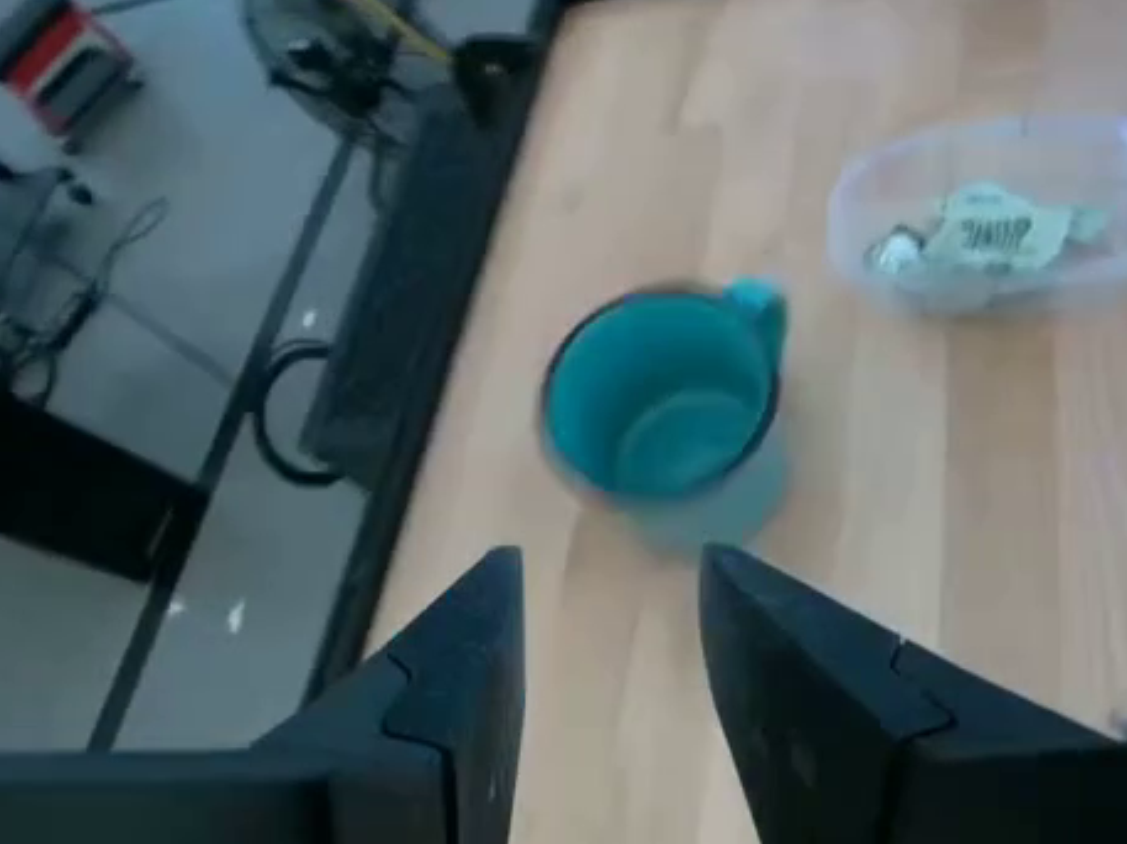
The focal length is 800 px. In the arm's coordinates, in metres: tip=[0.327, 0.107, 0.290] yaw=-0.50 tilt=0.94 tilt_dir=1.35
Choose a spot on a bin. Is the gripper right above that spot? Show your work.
Bin: at (999, 213)
Where the gripper would land: (802, 799)
Error right in the picture: about 0.148 m
Error up in the picture: about 0.265 m
Picture right, in the arm's axes = (cos(yaw), sin(yaw)) = (cos(-0.50), sin(-0.50)) = (0.878, -0.479)
Picture up, in the arm's axes = (-sin(yaw), cos(yaw)) = (0.479, 0.878)
Move = error right * picture right + error up * picture up = 0.148 * (0.878, -0.479) + 0.265 * (0.479, 0.878) = (0.257, 0.162) m
New position = tip + move = (0.327, 0.107) + (0.257, 0.162) = (0.584, 0.269) m
Distance to move = sqrt(0.257^2 + 0.162^2) = 0.304 m
Lined up (within 0.02 m)? 0.304 >= 0.02, so no
